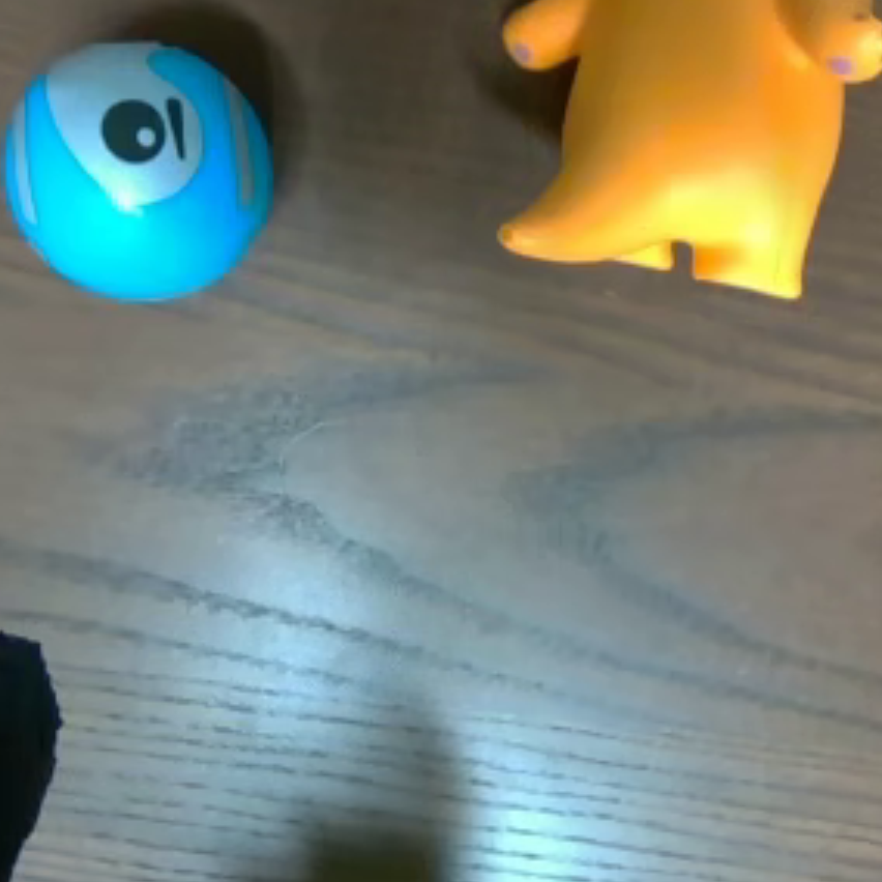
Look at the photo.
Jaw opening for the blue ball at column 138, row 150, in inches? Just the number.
2.2
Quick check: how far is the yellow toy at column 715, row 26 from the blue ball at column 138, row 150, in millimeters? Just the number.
122
